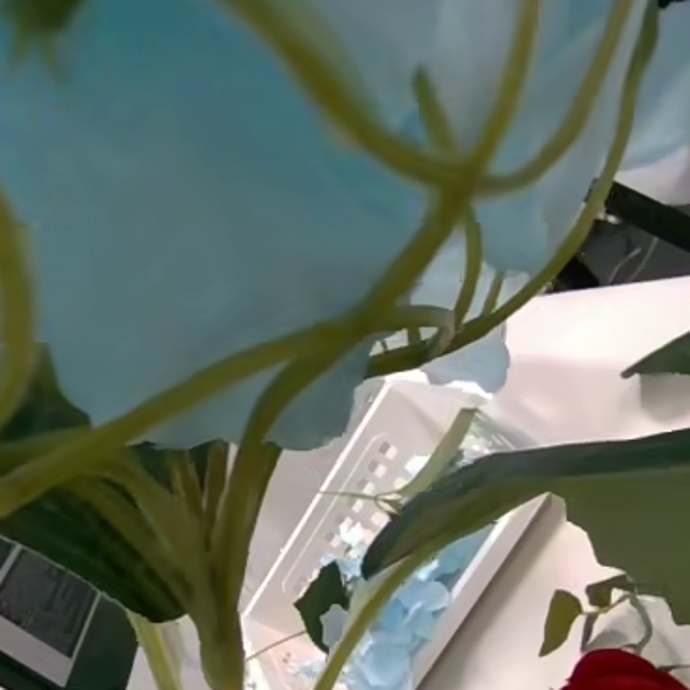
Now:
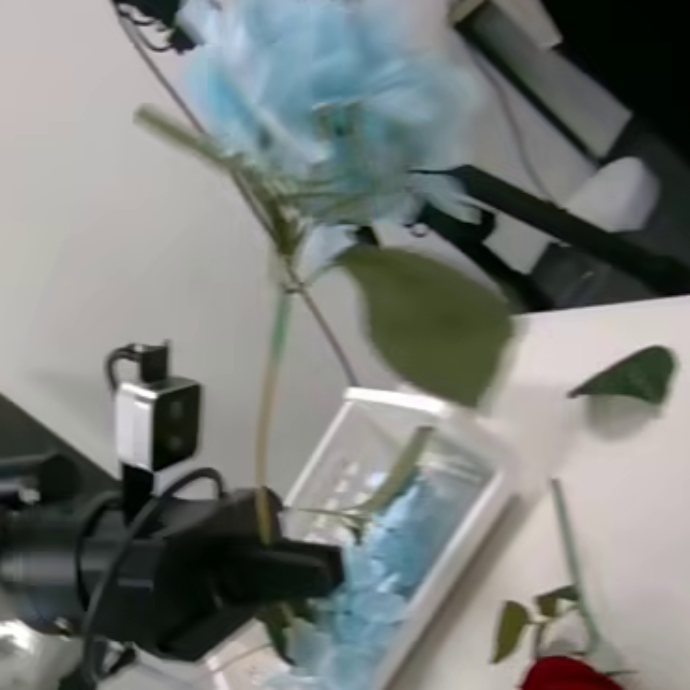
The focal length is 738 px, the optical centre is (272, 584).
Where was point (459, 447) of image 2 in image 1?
[503, 428]
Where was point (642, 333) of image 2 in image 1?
out of view
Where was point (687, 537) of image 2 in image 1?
out of view
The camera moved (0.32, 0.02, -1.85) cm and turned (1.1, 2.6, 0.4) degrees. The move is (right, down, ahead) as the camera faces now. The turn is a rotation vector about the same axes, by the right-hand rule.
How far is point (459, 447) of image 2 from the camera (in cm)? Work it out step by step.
Match in image 1: (503, 428)
Lens distortion: small
Corrected for the turn = (503, 428) rotated by (-1.1, -2.6, -0.4) degrees = (465, 443)
Disparity in x = 465 - 459 = 6 px, too small to triangulate
Estimated depth: about 72.8 cm
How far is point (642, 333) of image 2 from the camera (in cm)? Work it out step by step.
Match in image 1: out of view, so can't triangulate
Estimated depth: about 66.6 cm
